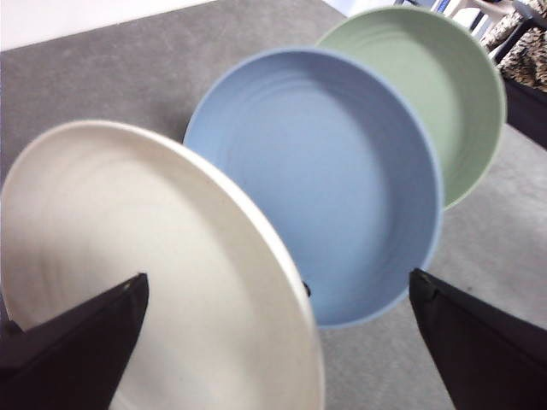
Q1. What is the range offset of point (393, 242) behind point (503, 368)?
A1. approximately 17.1 centimeters

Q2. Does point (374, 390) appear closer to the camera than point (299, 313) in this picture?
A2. no

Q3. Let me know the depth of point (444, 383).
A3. approximately 11.3 centimeters

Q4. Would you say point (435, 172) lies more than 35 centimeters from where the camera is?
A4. no

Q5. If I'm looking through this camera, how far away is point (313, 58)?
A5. approximately 25.5 centimeters

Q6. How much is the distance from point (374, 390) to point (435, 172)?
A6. approximately 19.6 centimeters

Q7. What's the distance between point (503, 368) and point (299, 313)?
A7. approximately 8.1 centimeters

